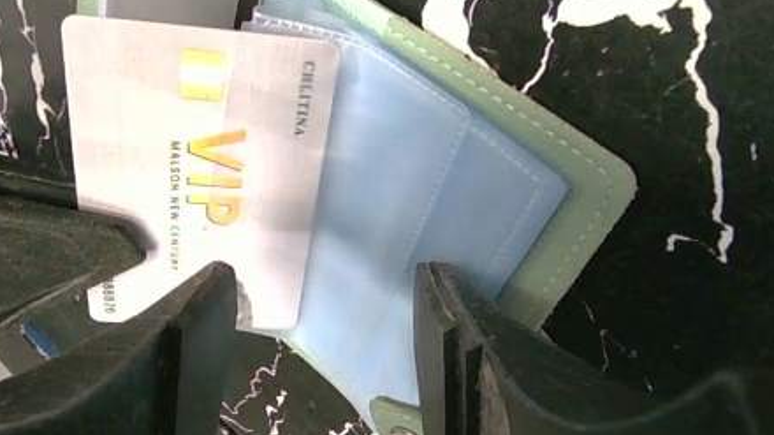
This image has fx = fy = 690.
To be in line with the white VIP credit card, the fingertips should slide 0.03 meters to the left.
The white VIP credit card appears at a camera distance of 0.15 meters.
